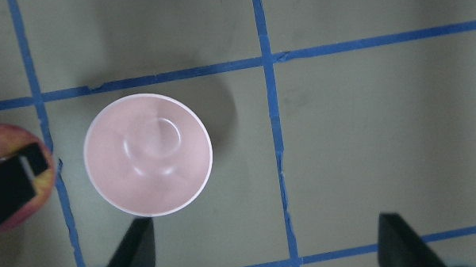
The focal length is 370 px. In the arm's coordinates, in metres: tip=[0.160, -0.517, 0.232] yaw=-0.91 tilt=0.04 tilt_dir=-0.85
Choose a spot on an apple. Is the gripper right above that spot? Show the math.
Apple: pixel (13, 139)
Where the gripper would land: (240, 122)
Gap right in the image ≈ -0.169 m
Gap up in the image ≈ 0.017 m, ignoring height (the point only appears below the landing spot because of the viewpoint)
Image right, in the arm's axes = (cos(yaw), sin(yaw)) = (cos(-0.91), sin(-0.91)) = (0.614, -0.790)
Image up, in the arm's axes = (-sin(yaw), cos(yaw)) = (0.790, 0.614)
Move = gap right · image right + gap up · image up = -0.169 · (0.614, -0.790) + 0.017 · (0.790, 0.614) = (-0.090, 0.144) m
New position = tip + move = (0.160, -0.517) + (-0.090, 0.144) = (0.070, -0.373) m
Length of the move = √((-0.090)² + 0.144²) = 0.170 m
Lined up (within 0.02 m)? 0.170 ≥ 0.02, so no
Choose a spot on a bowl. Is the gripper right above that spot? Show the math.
Bowl: pixel (148, 155)
Where the gripper would land: (240, 122)
Gap right in the image ≈ -0.101 m
Gap up in the image ≈ -0.034 m
Image right, in the arm's axes = (cos(yaw), sin(yaw)) = (cos(-0.91), sin(-0.91)) = (0.614, -0.790)
Image up, in the arm's axes = (-sin(yaw), cos(yaw)) = (0.790, 0.614)
Move = gap right · image right + gap up · image up = -0.101 · (0.614, -0.790) + (-0.034) · (0.790, 0.614) = (-0.089, 0.059) m
New position = tip + move = (0.160, -0.517) + (-0.089, 0.059) = (0.071, -0.458) m
Length of the move = √((-0.089)² + 0.059²) = 0.107 m
Lined up (within 0.02 m)? 0.107 ≥ 0.02, so no
